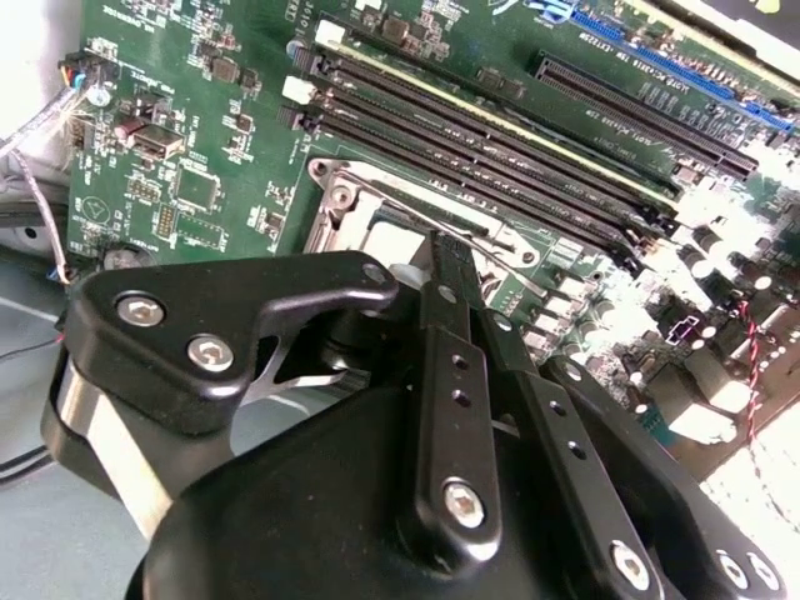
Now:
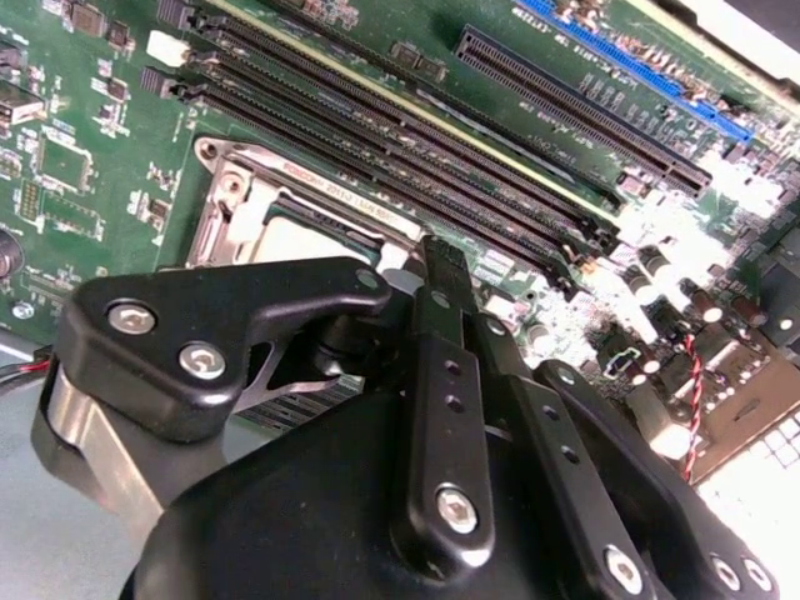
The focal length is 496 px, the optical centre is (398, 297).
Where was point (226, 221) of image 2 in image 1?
[335, 228]
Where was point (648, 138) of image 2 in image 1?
[699, 133]
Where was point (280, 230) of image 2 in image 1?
[382, 233]
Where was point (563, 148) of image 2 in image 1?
[624, 146]
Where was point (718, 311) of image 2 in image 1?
[767, 279]
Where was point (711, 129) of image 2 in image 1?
[755, 121]
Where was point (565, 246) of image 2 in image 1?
[629, 231]
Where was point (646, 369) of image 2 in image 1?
[704, 334]
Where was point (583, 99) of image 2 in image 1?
[640, 104]
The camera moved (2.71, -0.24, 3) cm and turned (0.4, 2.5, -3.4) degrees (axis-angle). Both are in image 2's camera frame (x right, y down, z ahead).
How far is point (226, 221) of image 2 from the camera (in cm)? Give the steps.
Match in image 1: (335, 228)
Lens distortion: small
With the camera's turn undone = (335, 228) rotated by (-0.4, -2.5, 3.4) degrees = (317, 227)
Shift in x = 317 - 226 = 91 px
Pixels from centre = 317 - 398 = -81 px
Depth = (focal length * move right - pixels from centre * move ahead) / shift = (496 * 2.71 - (-81) * 3) / 91 = (1344.16 - (-243)) / 91 = 1587.16 / 91 = 17.4 cm
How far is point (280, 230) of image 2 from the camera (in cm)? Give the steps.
Match in image 1: (382, 233)
Lens distortion: small
With the camera's turn undone = (382, 233) rotated by (-0.4, -2.5, 3.4) degrees = (364, 235)
Shift in x = 364 - 280 = 84 px
Pixels from centre = 364 - 398 = -34 px
Depth = (focal length * move right - pixels from centre * move ahead) / shift = (496 * 2.71 - (-34) * 3) / 84 = (1344.16 - (-102)) / 84 = 1446.16 / 84 = 17.2 cm
